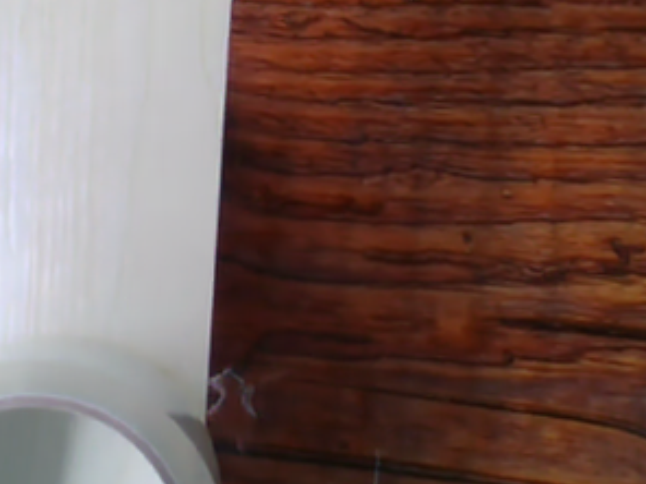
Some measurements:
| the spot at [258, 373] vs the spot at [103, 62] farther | The spot at [258, 373]. |
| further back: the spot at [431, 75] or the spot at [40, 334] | The spot at [431, 75]. |
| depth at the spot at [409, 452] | 23 in. |
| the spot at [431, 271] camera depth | 23 in. |
